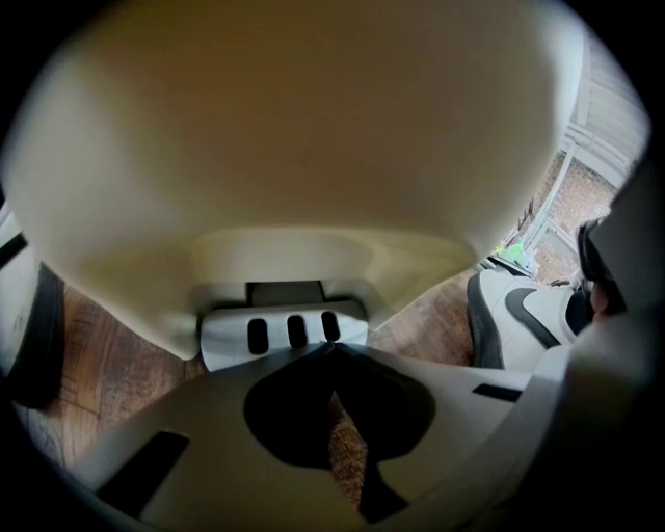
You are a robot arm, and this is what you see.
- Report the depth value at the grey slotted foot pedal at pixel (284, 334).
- approx. 10.8 cm
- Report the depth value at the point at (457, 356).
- approx. 16.6 cm
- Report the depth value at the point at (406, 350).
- approx. 15.8 cm
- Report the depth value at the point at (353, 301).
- approx. 12.9 cm
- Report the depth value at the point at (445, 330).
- approx. 19.4 cm
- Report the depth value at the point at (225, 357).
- approx. 9.6 cm
